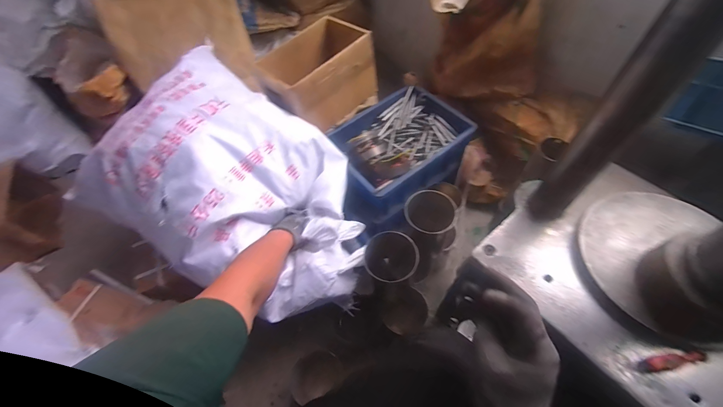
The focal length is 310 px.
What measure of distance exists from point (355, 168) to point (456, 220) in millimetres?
442

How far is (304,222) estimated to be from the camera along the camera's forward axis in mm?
785

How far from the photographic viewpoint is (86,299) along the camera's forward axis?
0.889 meters

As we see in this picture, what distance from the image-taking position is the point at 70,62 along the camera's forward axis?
4.089 feet

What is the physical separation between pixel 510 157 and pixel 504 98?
7.45 inches

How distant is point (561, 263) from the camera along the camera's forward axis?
56.2cm

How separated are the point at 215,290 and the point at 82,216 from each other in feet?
3.344

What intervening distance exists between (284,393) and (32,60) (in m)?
1.584

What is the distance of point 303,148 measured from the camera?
801mm

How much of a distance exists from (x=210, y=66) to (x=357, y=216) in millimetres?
596

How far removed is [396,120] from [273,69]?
16.61 inches

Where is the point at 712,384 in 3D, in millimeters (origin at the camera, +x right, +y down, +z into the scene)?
(493, 254, 437)

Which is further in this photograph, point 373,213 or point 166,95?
point 373,213

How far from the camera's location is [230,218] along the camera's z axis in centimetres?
71.5

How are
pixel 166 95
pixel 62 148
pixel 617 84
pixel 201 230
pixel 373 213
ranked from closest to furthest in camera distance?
pixel 617 84, pixel 201 230, pixel 166 95, pixel 373 213, pixel 62 148

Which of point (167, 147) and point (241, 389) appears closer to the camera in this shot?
point (167, 147)

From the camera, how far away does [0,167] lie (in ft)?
3.652

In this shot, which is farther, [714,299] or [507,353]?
[714,299]

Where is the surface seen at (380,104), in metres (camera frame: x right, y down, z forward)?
(0.067, -0.342, 1.072)

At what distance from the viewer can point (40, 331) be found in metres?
0.765

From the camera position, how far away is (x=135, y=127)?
0.747m

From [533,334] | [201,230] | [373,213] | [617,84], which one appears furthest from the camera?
[373,213]

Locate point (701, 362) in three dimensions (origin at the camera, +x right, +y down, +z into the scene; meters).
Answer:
(0.492, 0.229, 0.451)
